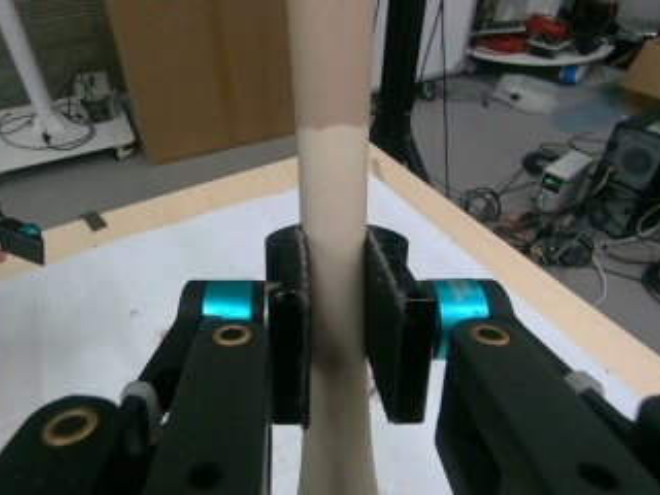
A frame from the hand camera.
estimated depth of the surface at (568, 221) (m)	1.61
depth reading for the beige spatula at (328, 124) (m)	0.08
lens-to-surface at (347, 351) distance (m)	0.10
camera range gap the surface at (611, 29) over the surface at (322, 83) (m)	2.75
